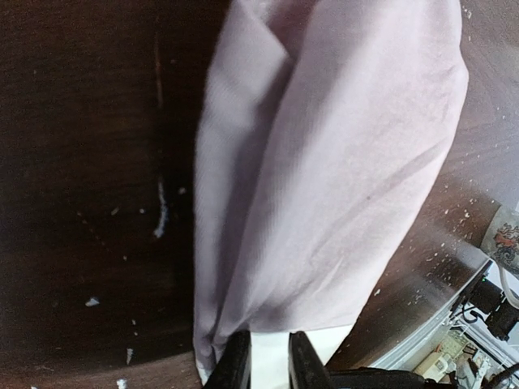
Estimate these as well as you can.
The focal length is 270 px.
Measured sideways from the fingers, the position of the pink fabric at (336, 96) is 16 mm right.
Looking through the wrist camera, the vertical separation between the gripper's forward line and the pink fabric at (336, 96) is 84 mm up.
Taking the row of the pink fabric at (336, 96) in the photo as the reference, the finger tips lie below it.
